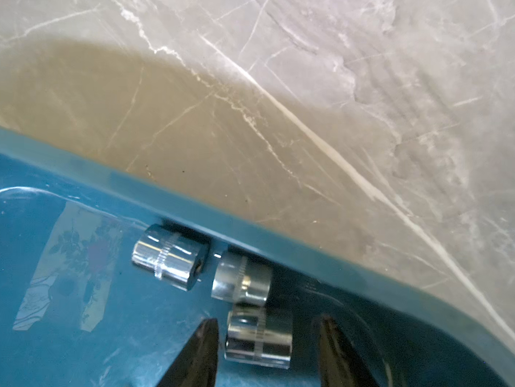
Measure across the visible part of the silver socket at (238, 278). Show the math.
Real size ≈ 2.3 cm
Opposite edges: (215, 273), (270, 287)
Apparent size = √((270 − 215)² + (287 − 273)²) = 57 px
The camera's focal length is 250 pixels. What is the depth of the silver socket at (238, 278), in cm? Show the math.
Depth = focal length × real size ÷ apparent size = 250 × 2.3 ÷ 57 = 10.1 cm
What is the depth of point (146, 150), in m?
0.128
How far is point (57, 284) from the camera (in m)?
0.117
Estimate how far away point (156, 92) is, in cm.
13.2
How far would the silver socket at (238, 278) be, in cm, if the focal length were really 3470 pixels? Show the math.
Depth = focal length × real size ÷ apparent size = 3470 × 2.3 ÷ 57 = 140.0 cm
